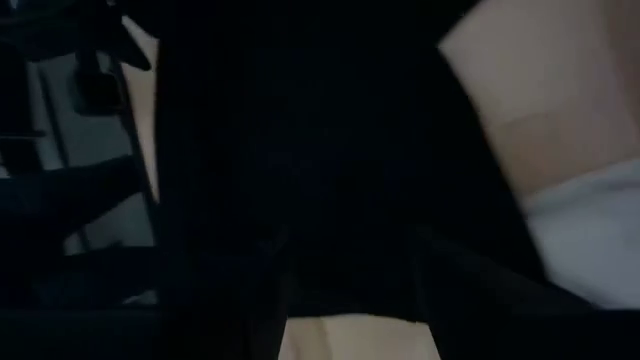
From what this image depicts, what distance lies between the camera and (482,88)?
234 mm

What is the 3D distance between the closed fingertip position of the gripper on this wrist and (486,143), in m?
0.17

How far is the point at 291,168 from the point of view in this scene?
315mm

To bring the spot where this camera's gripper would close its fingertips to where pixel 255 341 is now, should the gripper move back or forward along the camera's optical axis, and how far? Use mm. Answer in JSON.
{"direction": "back", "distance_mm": 43}

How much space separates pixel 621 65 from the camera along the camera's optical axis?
20.0 cm

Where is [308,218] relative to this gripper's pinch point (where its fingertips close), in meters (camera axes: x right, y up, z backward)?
(-0.022, -0.016, -0.197)

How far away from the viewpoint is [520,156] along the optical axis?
0.23 m

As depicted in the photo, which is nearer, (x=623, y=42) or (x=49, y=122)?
(x=623, y=42)

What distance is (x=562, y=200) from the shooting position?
0.706ft

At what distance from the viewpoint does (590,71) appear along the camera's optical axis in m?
0.21

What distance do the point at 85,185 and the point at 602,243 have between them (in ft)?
2.49

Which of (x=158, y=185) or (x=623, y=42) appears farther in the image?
(x=158, y=185)

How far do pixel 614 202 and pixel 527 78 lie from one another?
9.5 cm

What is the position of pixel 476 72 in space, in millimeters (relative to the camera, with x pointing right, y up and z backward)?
(113, 80, -235)

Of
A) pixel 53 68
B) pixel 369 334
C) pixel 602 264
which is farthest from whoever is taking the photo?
pixel 53 68

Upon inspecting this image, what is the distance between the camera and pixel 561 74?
0.21m

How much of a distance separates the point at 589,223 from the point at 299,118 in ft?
0.76

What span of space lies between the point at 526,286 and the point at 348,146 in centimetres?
22.7

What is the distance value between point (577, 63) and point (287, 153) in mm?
232

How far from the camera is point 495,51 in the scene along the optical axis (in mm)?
228

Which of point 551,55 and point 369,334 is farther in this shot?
point 369,334

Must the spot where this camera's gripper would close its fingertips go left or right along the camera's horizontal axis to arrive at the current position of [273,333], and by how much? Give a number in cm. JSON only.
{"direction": "left", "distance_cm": 2.2}

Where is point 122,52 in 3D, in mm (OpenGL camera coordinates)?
(-177, 116, -287)

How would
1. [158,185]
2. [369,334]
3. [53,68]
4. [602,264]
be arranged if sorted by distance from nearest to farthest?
[602,264] < [369,334] < [158,185] < [53,68]

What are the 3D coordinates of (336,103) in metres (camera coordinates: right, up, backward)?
(0.013, 0.069, -0.284)

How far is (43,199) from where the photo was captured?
1.929ft

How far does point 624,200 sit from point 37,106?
8.403ft
